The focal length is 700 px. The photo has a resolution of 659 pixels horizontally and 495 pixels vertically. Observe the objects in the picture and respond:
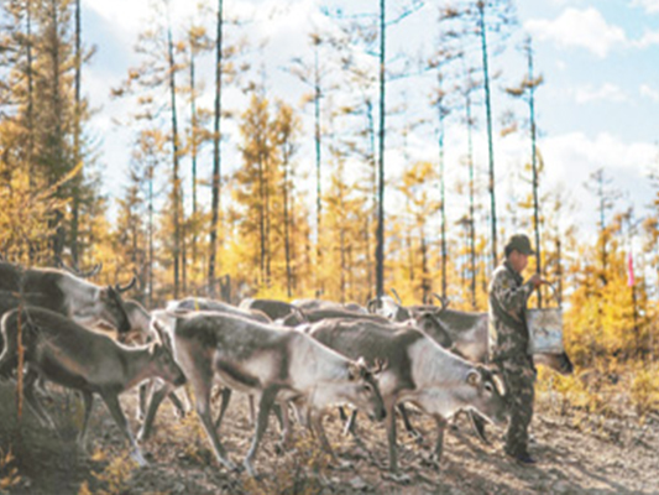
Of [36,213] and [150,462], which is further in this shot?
[36,213]

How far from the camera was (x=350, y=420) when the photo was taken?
8928 millimetres

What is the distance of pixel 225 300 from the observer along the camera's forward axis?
2061cm

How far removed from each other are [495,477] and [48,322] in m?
5.35

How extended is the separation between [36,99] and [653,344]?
1933 cm

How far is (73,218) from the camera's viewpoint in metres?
22.1

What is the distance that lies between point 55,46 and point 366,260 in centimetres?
2305

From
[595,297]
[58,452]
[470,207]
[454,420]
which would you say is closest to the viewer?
[58,452]

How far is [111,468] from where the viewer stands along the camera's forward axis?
6.38 m

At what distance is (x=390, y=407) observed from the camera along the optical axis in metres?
7.86

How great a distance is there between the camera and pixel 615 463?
9.52m

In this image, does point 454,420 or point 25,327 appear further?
point 454,420

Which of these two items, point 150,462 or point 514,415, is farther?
point 514,415

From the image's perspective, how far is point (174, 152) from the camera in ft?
82.3

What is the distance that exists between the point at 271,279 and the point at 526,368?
22306mm

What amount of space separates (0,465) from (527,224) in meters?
31.6

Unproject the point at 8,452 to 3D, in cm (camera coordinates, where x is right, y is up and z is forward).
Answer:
(-291, -185, 634)

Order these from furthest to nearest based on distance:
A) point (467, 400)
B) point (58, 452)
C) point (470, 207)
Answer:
point (470, 207), point (467, 400), point (58, 452)

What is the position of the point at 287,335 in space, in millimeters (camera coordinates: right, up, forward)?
(-440, -926, 7308)

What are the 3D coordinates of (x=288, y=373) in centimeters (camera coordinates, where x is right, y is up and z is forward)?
(-41, -127, 708)

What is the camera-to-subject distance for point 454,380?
26.6ft

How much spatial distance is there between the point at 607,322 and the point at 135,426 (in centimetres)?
1508

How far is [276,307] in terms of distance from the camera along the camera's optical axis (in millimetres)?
12561
